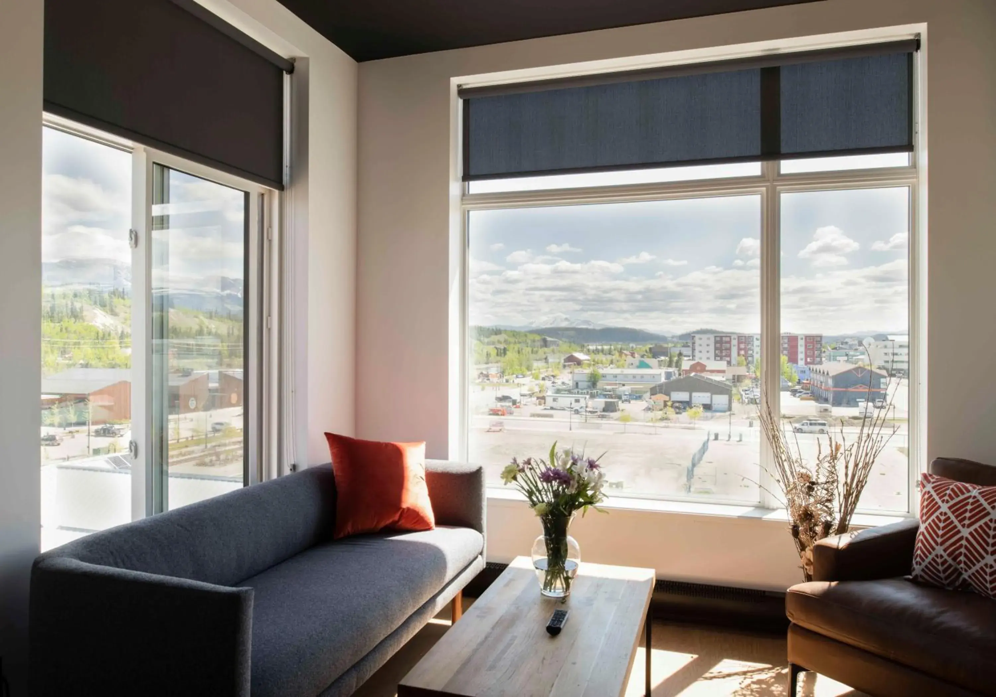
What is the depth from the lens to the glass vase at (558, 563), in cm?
252.1
